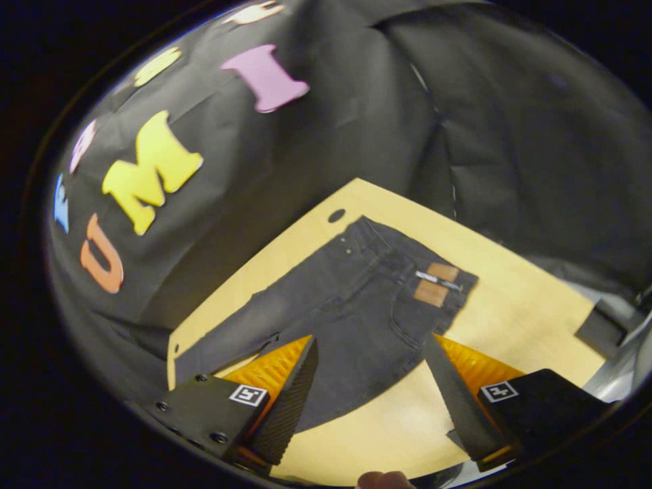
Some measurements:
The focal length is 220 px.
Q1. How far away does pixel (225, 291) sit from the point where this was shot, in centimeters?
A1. approx. 68.2 centimeters

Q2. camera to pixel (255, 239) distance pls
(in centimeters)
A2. approx. 68.3 centimeters

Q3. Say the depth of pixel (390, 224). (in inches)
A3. approx. 16.7 inches

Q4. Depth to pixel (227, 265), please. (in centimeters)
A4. approx. 69.7 centimeters

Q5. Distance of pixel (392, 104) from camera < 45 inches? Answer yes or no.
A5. yes

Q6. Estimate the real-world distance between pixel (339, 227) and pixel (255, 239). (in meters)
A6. approx. 0.307 meters

